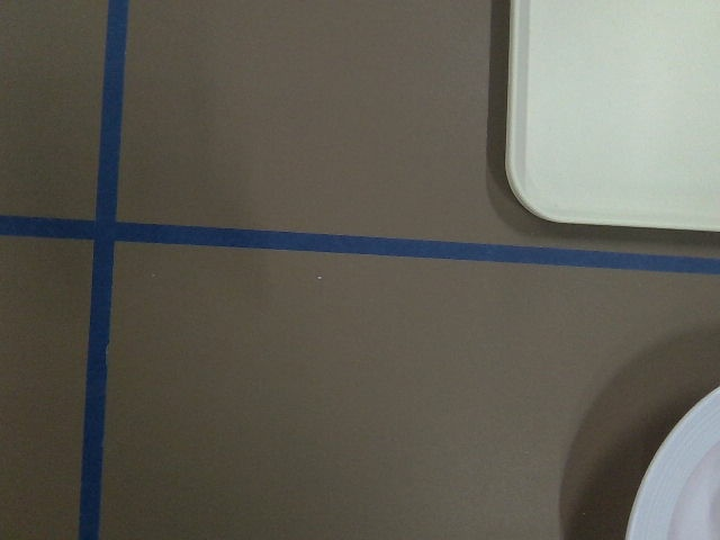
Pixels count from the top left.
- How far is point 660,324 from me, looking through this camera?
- 12.5 in.
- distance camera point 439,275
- 11.8 in.
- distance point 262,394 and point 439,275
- 4.7 in.
